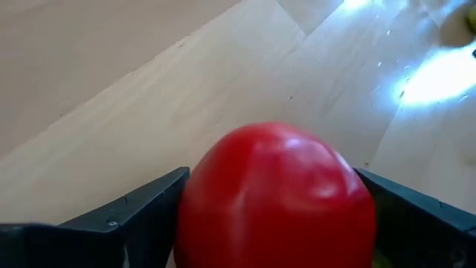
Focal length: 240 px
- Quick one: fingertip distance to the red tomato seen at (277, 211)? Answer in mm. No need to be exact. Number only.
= 42
